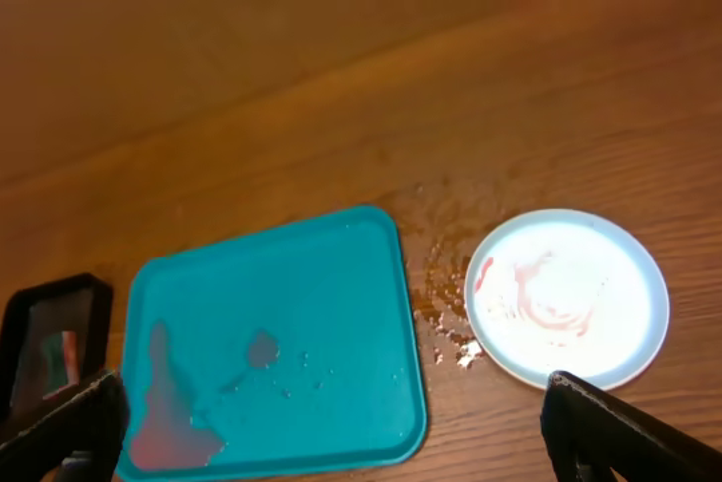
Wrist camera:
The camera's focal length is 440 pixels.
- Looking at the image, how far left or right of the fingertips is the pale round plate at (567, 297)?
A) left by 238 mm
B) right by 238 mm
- B
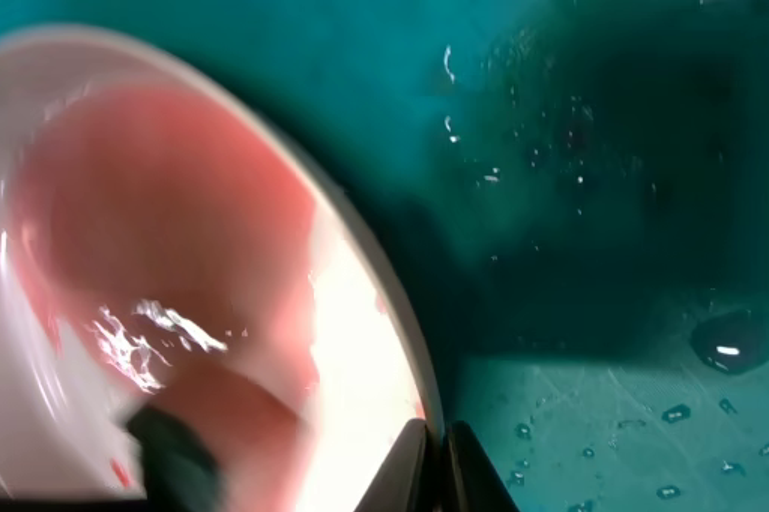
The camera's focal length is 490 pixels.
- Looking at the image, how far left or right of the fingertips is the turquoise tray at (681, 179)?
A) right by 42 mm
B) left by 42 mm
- A
